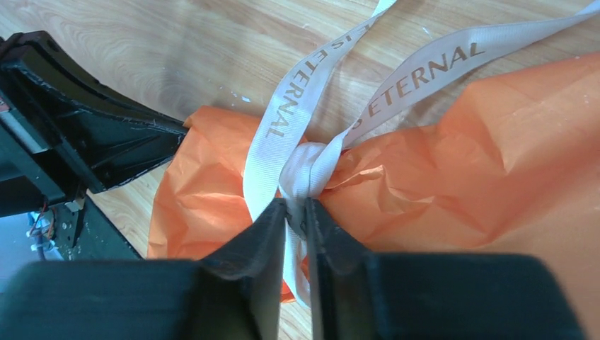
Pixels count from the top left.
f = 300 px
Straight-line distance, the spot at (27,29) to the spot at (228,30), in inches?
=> About 14.5 inches.
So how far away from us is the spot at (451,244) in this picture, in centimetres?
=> About 10.0 centimetres.
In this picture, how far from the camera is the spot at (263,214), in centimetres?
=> About 12.1 centimetres.
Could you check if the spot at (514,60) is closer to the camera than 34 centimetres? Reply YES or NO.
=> YES.
